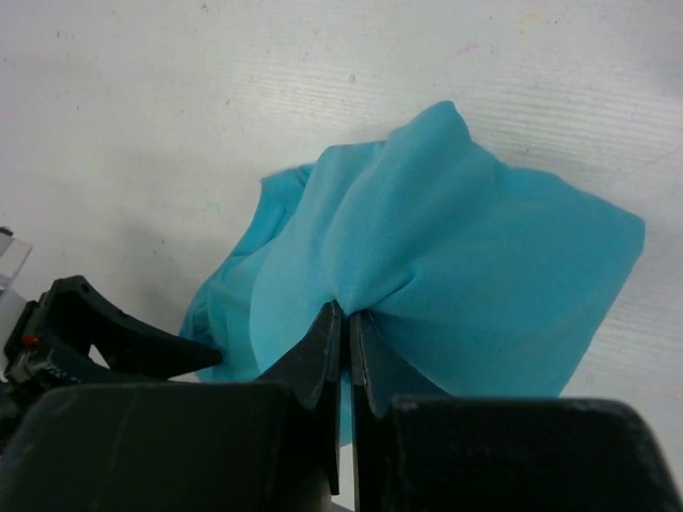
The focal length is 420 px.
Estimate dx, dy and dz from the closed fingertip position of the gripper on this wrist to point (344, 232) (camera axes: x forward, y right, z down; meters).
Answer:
(0.002, -0.001, -0.029)

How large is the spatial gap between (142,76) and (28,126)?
6.08 inches

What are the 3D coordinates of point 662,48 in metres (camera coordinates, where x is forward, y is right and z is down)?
(0.218, 0.164, -0.112)

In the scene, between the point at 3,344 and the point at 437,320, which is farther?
the point at 3,344

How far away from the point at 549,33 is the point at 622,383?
21.2 centimetres

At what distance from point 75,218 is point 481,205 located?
39.3 cm

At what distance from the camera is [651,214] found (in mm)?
233

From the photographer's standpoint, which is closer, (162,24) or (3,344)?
(3,344)

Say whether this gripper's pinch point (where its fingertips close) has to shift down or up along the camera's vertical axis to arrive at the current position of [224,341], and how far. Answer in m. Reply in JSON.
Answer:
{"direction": "down", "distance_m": 0.045}

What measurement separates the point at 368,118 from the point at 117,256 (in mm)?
270

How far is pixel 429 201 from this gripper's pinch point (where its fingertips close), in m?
0.053

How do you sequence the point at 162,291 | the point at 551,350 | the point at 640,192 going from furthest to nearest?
1. the point at 162,291
2. the point at 640,192
3. the point at 551,350

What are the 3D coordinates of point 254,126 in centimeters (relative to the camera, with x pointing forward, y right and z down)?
(31.3, -7.1, -10.2)

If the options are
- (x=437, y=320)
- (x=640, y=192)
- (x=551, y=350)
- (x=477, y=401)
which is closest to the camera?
(x=477, y=401)

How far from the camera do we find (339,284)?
0.455 ft

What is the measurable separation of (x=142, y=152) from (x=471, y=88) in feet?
0.890

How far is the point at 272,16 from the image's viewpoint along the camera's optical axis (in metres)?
0.292

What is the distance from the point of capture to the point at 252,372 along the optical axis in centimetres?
32.8

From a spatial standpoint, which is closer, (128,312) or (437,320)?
(437,320)

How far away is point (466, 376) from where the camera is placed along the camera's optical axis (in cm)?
15.1

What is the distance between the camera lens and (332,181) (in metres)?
0.197

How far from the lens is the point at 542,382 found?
169mm

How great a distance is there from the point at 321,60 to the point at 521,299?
21.5cm

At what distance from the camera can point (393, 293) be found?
0.141 metres

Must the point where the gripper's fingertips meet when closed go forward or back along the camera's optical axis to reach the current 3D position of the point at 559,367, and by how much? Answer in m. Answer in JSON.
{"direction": "forward", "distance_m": 0.025}

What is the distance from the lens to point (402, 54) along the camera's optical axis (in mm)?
265

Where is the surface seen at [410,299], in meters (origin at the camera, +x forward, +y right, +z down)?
(0.141, 0.020, 0.012)
